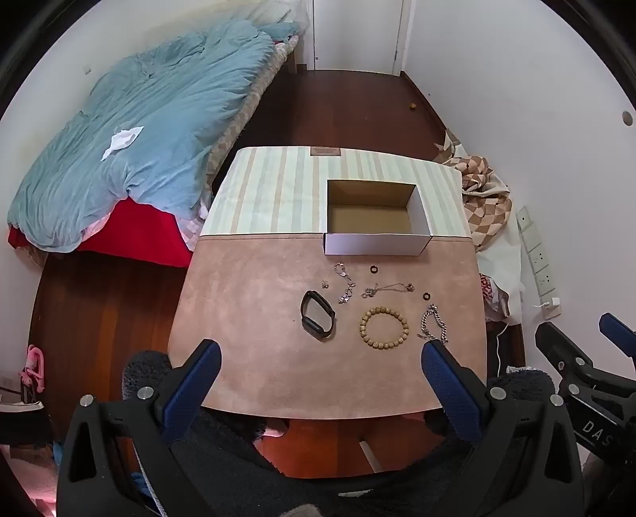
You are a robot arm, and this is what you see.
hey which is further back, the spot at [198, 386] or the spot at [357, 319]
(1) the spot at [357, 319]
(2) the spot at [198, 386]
1
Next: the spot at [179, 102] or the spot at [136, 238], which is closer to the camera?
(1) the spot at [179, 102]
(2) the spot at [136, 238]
1
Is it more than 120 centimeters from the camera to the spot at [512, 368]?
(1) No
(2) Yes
1
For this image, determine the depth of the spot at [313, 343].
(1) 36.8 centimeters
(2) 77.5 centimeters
1
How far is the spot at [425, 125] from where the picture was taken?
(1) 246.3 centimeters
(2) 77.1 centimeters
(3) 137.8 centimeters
3
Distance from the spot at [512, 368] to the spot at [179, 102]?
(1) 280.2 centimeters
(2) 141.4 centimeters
2
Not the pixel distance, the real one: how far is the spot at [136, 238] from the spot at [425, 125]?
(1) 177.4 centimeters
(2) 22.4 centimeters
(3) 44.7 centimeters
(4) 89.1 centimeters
1
